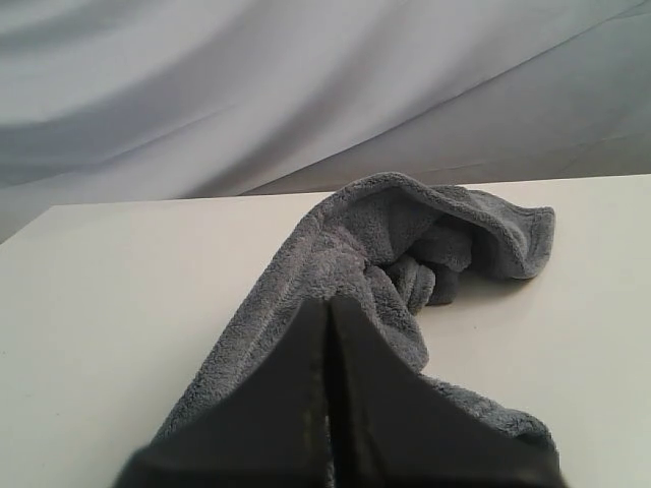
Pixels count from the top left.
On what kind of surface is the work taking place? The work is taking place on a smooth, pale tabletop.
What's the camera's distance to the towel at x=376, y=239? It's roughly 42.1 cm from the lens.
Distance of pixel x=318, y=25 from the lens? Its depth is about 98.0 cm.
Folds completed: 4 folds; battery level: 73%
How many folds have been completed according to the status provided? According to the status provided, 4 folds have been completed.
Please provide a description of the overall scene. A crumpled grey cloth lies across a plain, pale tabletop. A dark gripper extends into view from the bottom of the image, in front of the cloth. Behind the table hangs a light-coloured, slightly wrinkled sheet or curtain.
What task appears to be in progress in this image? The task appears to involve handling or arranging a piece of fabric, possibly to spread it out or fold it.
